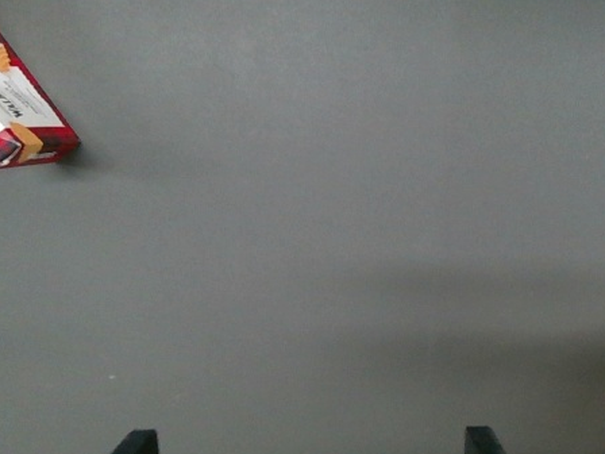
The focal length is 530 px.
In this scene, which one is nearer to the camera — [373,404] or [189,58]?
[189,58]

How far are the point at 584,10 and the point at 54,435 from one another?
0.777 metres

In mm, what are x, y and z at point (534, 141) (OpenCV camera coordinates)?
(244, -90, 539)

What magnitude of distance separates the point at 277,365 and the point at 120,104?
13.26 inches

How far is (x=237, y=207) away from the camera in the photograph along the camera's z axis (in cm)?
58.8

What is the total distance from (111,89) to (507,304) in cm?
49.0

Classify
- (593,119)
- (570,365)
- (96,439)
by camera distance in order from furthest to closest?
(96,439)
(570,365)
(593,119)

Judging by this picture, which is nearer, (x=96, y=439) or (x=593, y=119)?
(x=593, y=119)

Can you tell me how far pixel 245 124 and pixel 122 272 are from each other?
0.726ft

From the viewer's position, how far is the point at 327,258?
587 mm

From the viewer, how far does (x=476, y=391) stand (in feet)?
1.959

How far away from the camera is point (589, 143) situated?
0.533 m

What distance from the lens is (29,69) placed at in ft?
1.926

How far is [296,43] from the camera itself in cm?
55.0

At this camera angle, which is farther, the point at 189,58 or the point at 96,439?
the point at 96,439

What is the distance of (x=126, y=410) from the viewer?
0.651 metres

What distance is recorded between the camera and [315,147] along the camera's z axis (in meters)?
0.567

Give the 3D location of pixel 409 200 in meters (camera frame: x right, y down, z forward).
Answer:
(0.117, -0.028, 0.565)

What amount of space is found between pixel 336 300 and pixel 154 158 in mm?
253

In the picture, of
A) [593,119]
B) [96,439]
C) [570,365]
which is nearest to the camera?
[593,119]

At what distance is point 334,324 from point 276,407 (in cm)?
13.0

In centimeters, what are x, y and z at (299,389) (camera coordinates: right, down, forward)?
(-0.4, 19.6, 62.1)

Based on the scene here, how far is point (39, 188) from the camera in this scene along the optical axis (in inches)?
23.98
